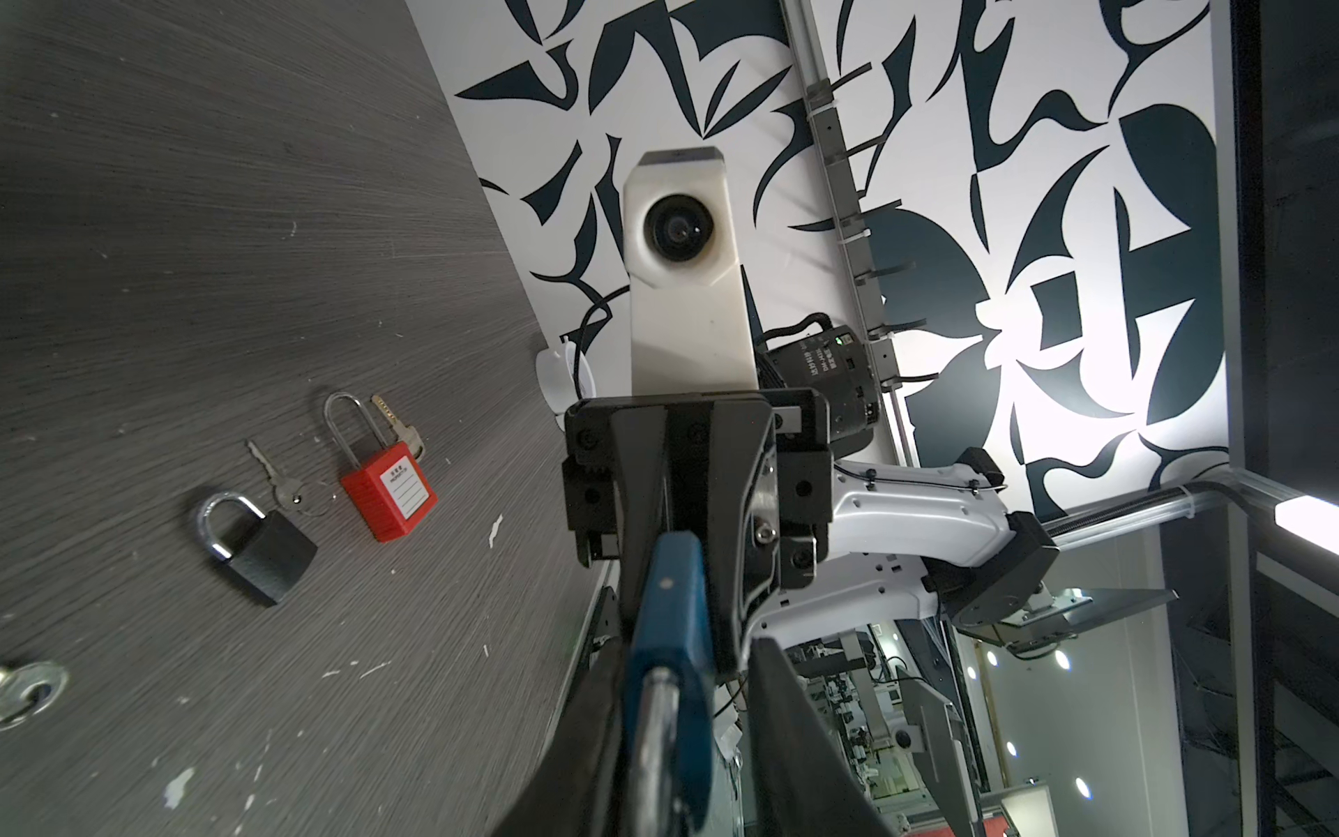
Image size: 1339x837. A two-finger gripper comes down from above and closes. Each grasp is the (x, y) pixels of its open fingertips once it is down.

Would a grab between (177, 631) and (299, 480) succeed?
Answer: Yes

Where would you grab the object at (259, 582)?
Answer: [[195, 594], [291, 505]]

